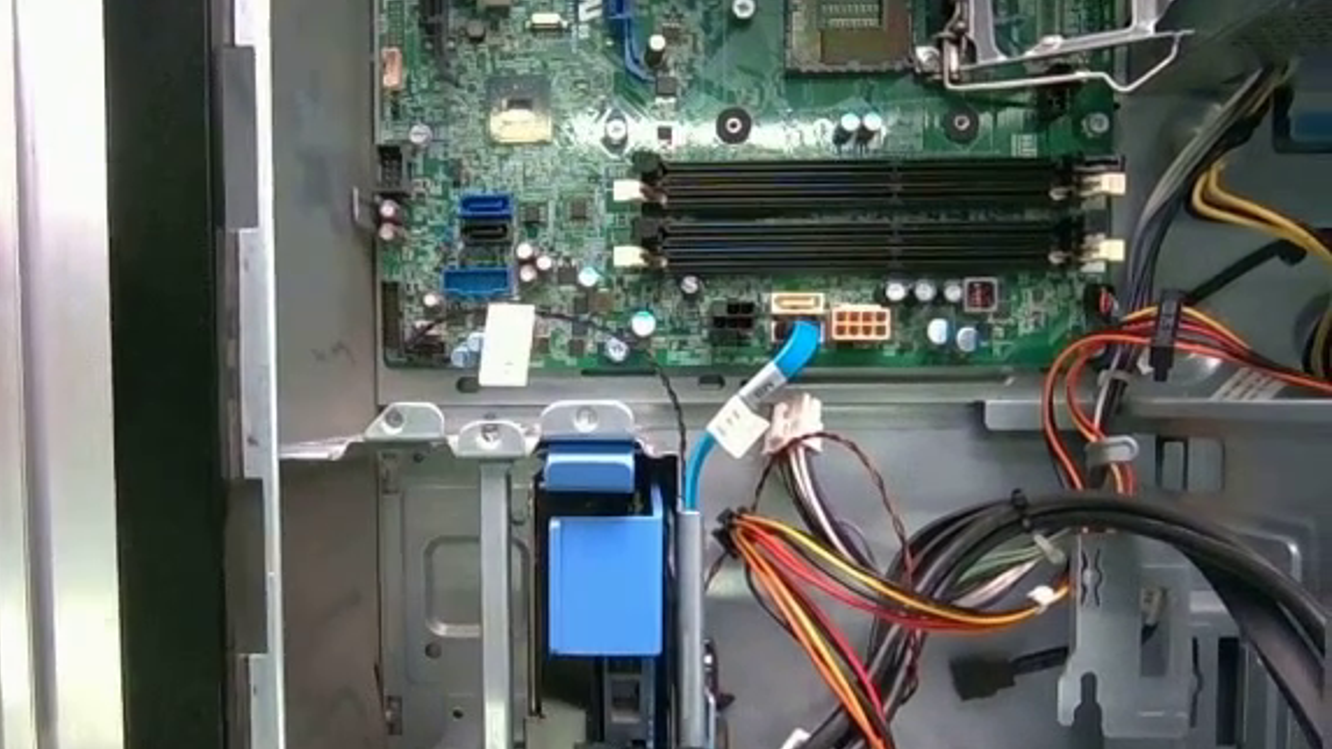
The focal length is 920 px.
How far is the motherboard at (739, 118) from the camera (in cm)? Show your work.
True size ~ 24.3 cm
Edges: (377, 118), (1112, 118)
Size in pixels = 1112 - 377 = 735 px
Depth = focal length * true size / size in pixels = 920 * 24.3 / 735 = 30.4 cm
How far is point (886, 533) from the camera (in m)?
0.32
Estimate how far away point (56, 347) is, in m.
0.34
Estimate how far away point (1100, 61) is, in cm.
28.6
